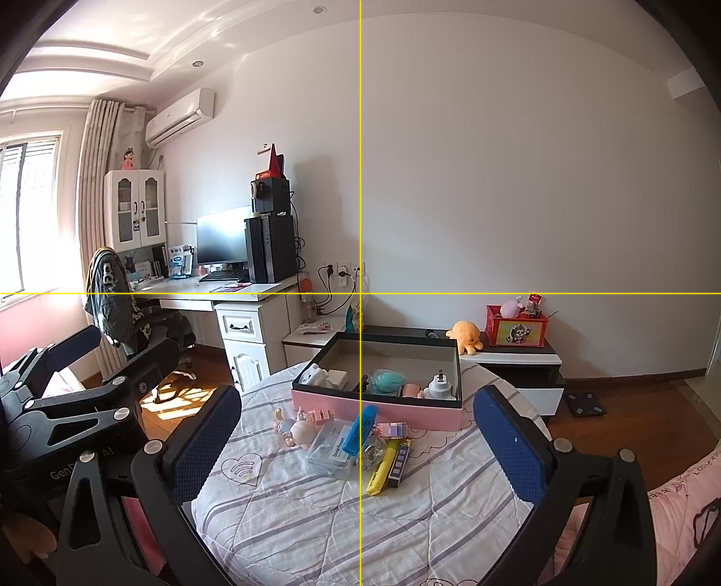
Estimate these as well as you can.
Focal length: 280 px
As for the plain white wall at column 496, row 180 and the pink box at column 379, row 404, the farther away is the plain white wall.
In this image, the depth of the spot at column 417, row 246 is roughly 4.9ft.
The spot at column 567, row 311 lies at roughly 4.4ft from the camera.
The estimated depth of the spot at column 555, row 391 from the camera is 3.6ft.
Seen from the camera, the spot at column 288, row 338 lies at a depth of 4.9ft.
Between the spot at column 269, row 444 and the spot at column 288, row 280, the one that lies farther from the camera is the spot at column 288, row 280.
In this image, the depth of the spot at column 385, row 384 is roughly 1.6ft.
